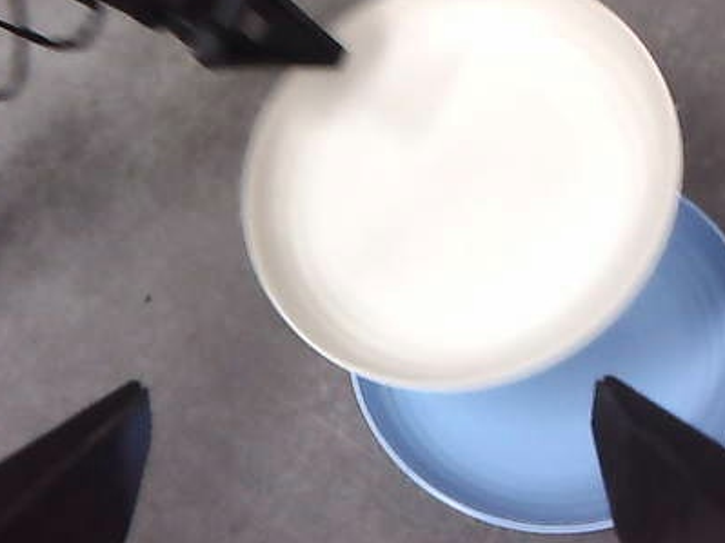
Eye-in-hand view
Query: Would a ruler show the white plate at (x=462, y=195) as wider than 10 centimeters?
Result: Yep
Query: Compute the norm of the vector from the white plate at (x=462, y=195) to the blue plate at (x=504, y=453). No need to be exact.
Result: I get 13 centimeters.
